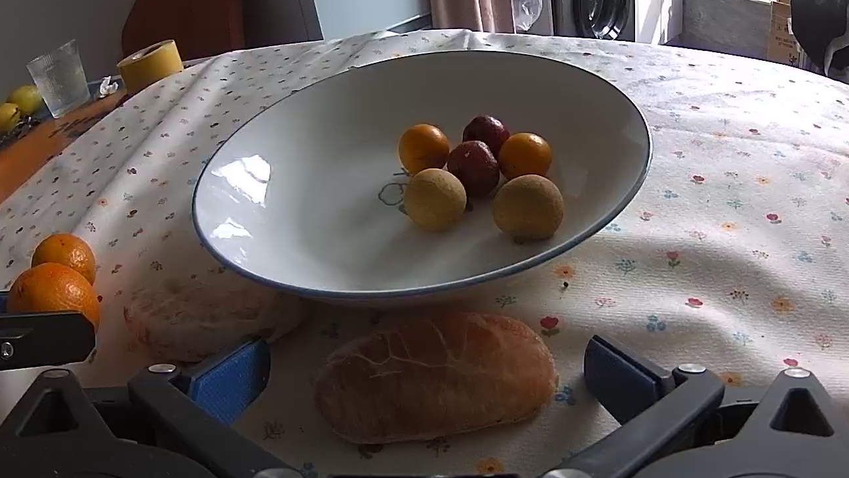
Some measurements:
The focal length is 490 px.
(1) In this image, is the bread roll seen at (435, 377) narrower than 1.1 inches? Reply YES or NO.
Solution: NO
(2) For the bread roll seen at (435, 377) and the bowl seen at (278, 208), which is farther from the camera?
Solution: the bowl
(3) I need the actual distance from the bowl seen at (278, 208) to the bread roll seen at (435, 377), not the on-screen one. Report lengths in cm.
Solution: 12.9 centimetres
